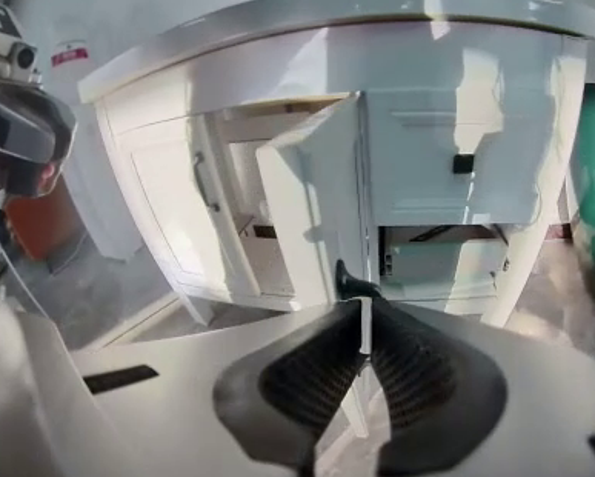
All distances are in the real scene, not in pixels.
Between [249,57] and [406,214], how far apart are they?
0.347 m

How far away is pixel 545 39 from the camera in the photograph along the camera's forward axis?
109 millimetres

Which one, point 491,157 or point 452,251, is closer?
point 491,157

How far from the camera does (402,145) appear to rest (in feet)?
0.921

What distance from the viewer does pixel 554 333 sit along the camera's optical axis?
1.259 ft

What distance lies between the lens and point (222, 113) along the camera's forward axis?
36.3 cm

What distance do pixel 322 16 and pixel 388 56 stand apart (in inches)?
3.95

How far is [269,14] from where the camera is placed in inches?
8.81

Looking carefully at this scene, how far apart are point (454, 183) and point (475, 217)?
78 mm

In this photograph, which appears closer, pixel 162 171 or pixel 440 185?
pixel 440 185

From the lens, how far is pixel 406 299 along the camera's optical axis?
49.3 cm

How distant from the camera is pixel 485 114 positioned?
0.206m

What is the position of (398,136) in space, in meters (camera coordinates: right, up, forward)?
(0.135, 0.139, 0.274)

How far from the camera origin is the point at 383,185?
1.081ft

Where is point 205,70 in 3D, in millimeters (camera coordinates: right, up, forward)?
(-167, 256, 321)

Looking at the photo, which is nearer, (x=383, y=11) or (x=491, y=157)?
(x=383, y=11)

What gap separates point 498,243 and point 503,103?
10.86 inches
